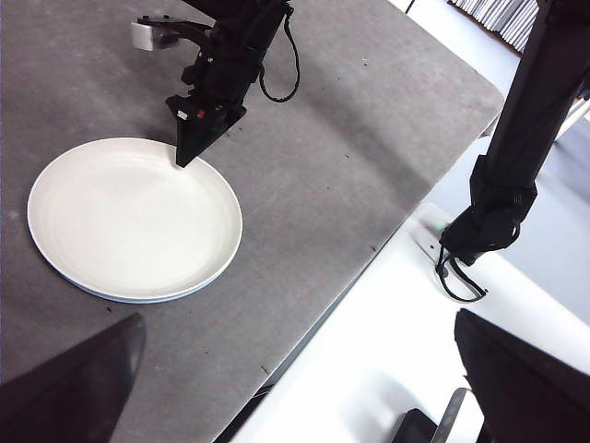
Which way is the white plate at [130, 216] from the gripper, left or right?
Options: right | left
left
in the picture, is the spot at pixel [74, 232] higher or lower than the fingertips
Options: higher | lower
higher
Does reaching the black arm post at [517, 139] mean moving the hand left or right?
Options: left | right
right
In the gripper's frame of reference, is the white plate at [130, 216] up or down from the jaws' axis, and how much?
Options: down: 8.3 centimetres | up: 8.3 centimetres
down: 8.3 centimetres
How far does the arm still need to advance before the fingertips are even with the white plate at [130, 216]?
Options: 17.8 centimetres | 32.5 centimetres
32.5 centimetres
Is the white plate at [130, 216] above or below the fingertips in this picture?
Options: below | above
above
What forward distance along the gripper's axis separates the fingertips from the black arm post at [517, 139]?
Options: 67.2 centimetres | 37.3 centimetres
37.3 centimetres
